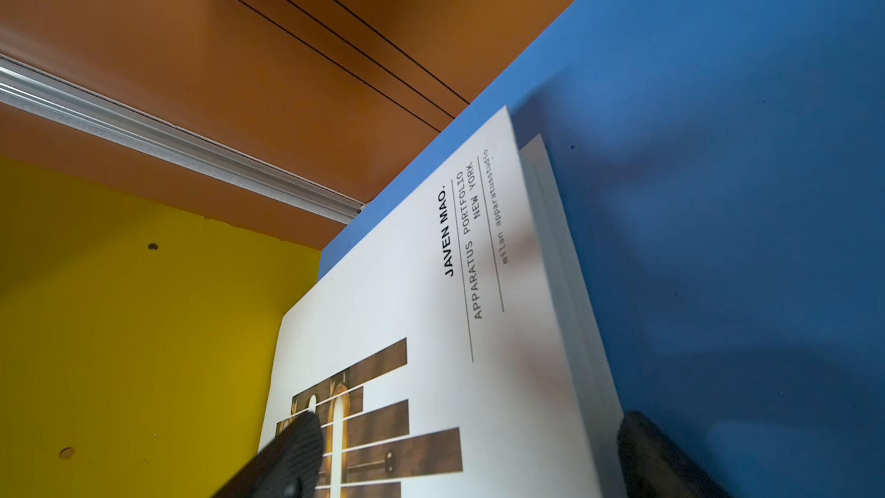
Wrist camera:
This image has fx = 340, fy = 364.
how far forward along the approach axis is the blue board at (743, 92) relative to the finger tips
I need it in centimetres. 5.1 cm
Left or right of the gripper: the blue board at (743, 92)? right
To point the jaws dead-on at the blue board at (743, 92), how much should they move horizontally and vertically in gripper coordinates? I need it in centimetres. 8.7 cm to the right, 7.6 cm up
